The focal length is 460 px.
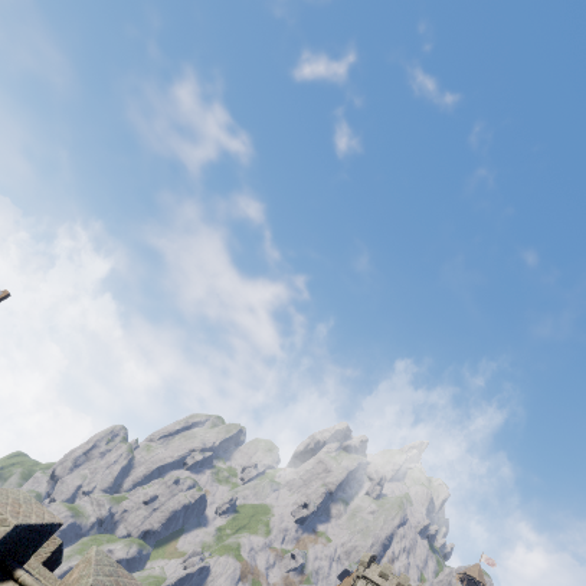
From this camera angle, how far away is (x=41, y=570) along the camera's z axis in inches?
666

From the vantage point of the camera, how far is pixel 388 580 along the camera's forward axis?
181 ft

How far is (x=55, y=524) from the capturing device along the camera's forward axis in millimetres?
9225

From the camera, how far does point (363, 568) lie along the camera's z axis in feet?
184

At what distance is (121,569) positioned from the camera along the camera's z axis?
880 centimetres

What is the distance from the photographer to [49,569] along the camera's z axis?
1789 cm

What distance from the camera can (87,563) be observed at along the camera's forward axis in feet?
27.0

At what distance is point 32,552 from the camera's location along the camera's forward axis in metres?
8.95

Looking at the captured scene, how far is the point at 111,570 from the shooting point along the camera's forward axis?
8425mm

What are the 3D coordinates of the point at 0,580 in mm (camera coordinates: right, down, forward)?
(-5098, 5129, 8078)
